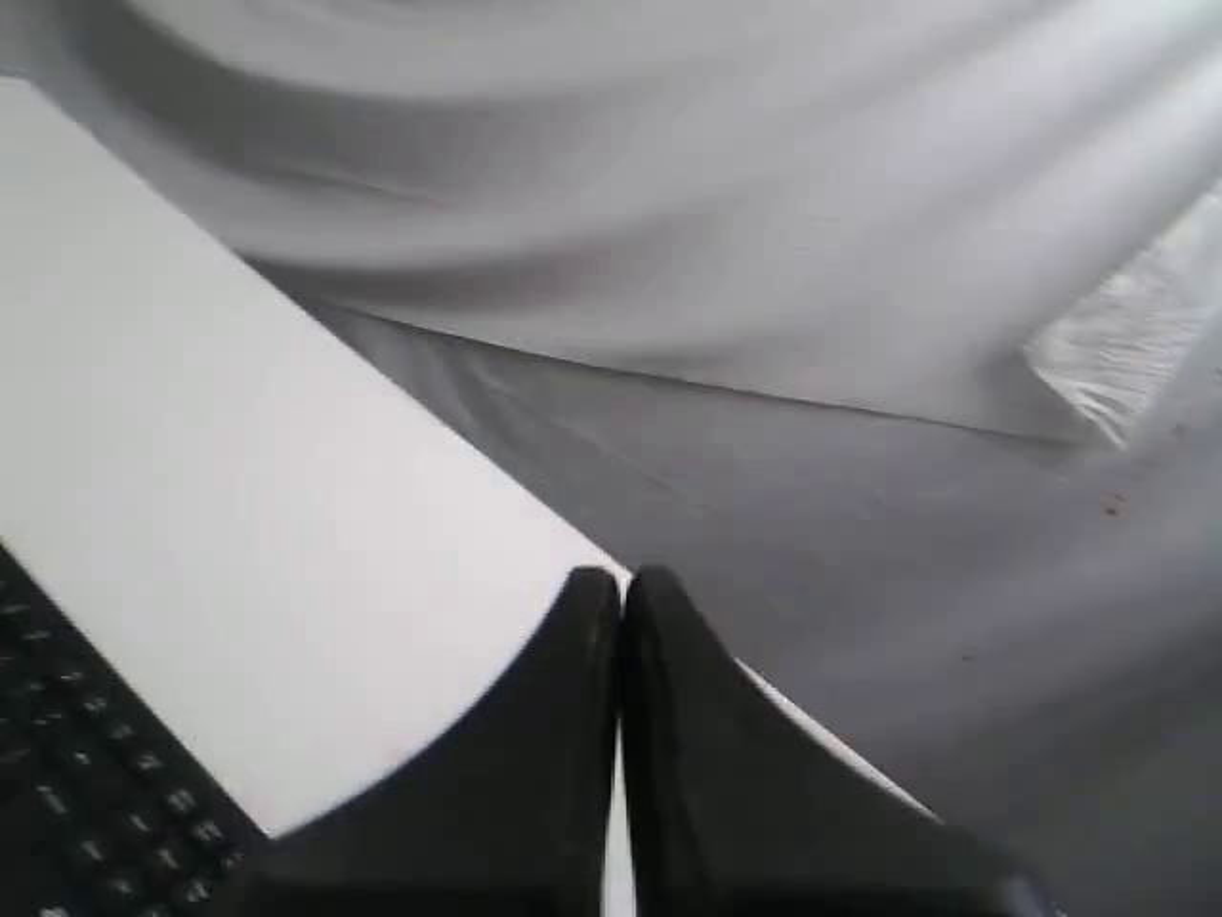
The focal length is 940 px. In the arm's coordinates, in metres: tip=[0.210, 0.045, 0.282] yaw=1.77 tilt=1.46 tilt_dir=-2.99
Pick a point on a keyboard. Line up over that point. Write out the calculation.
Keyboard: at (117, 826)
Going straight down, the gripper lands: below the image
Gap right in the image ≈ -0.074 m
Gap up in the image ≈ 0.166 m
Image right, in the arm's axes = (cos(yaw), sin(yaw)) = (cos(1.77), sin(1.77)) = (-0.198, 0.980)
Image up, in the arm's axes = (-sin(yaw), cos(yaw)) = (-0.980, -0.198)
Move = gap right × image right + gap up × image up = -0.074 × (-0.198, 0.980) + 0.166 × (-0.980, -0.198) = (-0.148, -0.105) m
Target = tip + move = (0.210, 0.045) + (-0.148, -0.105) = (0.062, -0.060) m
Distance to move = √((-0.148)² + (-0.105)²) = 0.181 m
Lined up already (within 0.02 m)? 0.181 ≥ 0.02, so no
